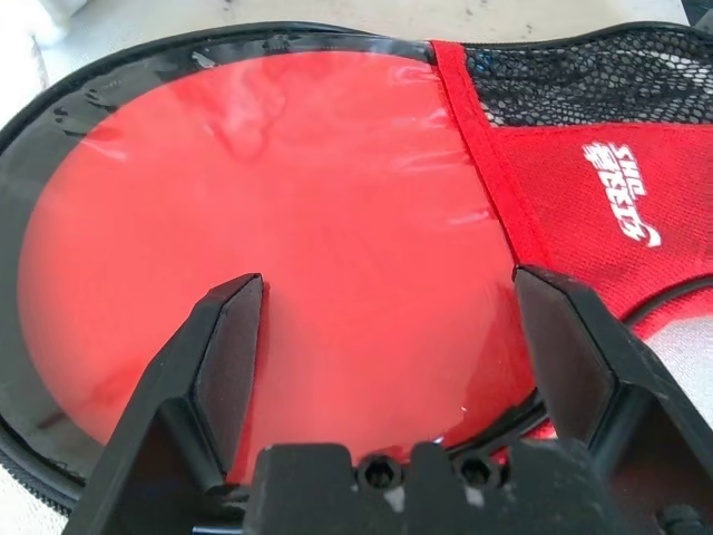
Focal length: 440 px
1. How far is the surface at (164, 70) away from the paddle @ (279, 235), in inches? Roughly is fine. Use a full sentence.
A straight line from the surface at (164, 70) to the paddle @ (279, 235) would be 3 in long.
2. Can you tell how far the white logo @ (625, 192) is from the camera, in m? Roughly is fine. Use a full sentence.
From the viewpoint of this photo, the white logo @ (625, 192) is 0.14 m away.
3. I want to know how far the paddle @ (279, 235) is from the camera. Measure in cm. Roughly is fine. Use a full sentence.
In this image, the depth of the paddle @ (279, 235) is roughly 14 cm.
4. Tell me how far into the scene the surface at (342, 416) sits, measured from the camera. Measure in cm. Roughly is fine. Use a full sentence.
The distance from the camera to the surface at (342, 416) is 11 cm.
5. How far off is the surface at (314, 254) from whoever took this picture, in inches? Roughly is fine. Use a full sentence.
The distance from the camera to the surface at (314, 254) is 5 in.
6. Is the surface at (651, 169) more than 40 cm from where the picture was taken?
no
